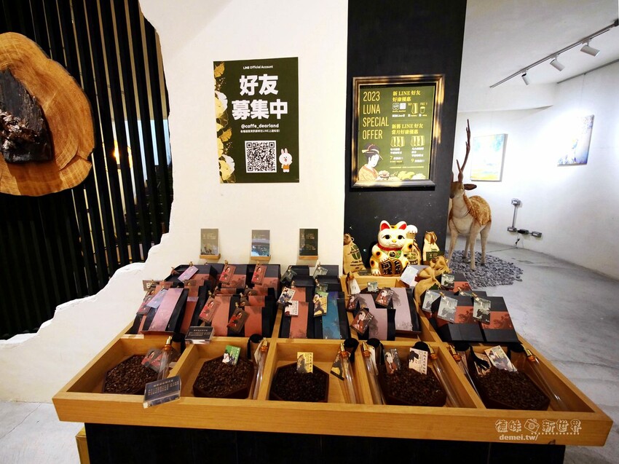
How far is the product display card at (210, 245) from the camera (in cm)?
135.2
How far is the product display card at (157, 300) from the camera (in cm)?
105.5
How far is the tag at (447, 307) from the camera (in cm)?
90.5
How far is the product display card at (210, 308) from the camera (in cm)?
95.0
